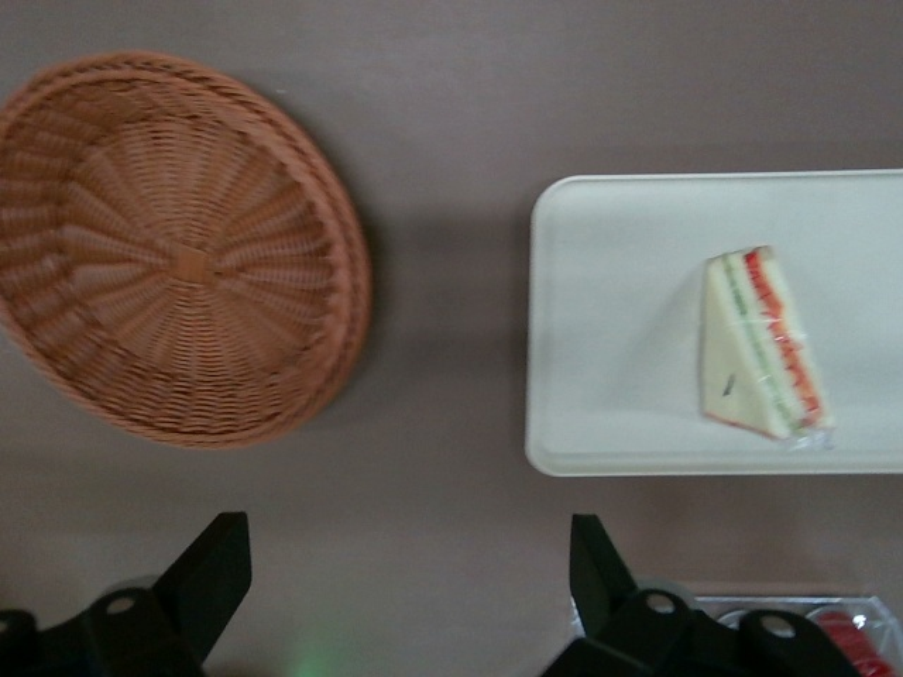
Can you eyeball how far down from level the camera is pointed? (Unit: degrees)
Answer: 68
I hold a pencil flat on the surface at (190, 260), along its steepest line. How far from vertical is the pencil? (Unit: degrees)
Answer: 87
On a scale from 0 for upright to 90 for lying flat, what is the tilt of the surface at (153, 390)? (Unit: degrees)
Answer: 36
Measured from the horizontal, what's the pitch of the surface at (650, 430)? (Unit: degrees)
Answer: 0
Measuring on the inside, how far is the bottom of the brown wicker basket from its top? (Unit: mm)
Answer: 48
